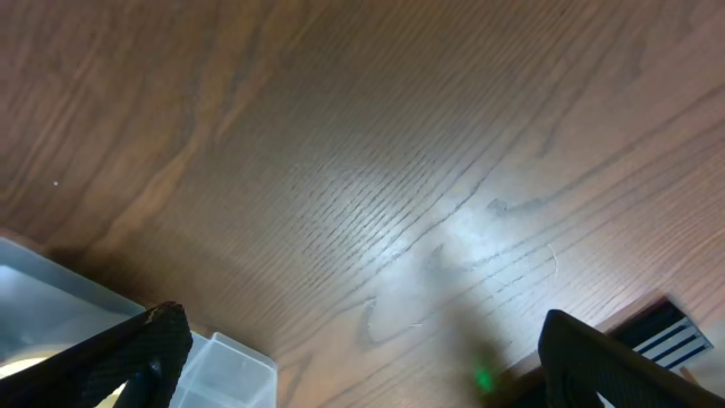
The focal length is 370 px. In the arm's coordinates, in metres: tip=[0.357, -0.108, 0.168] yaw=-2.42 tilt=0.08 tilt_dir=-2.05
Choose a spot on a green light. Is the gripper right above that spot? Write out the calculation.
Green light: at (485, 380)
Spot straight below the gripper: (342, 154)
Offset right in the image ≈ 0.140 m
Offset up in the image ≈ -0.235 m
Image right, in the arm's axes = (cos(yaw), sin(yaw)) = (cos(-2.42), sin(-2.42)) = (-0.751, -0.661)
Image up, in the arm's axes = (-sin(yaw), cos(yaw)) = (0.661, -0.751)
Move = offset right × image right + offset up × image up = 0.140 × (-0.751, -0.661) + (-0.235) × (0.661, -0.751) = (-0.260, 0.084) m
Goal = tip + move = (0.357, -0.108) + (-0.260, 0.084) = (0.097, -0.024) m
Distance to move = √((-0.260)² + 0.084²) = 0.273 m
Lined up (within 0.02 m)? 0.273 ≥ 0.02, so no
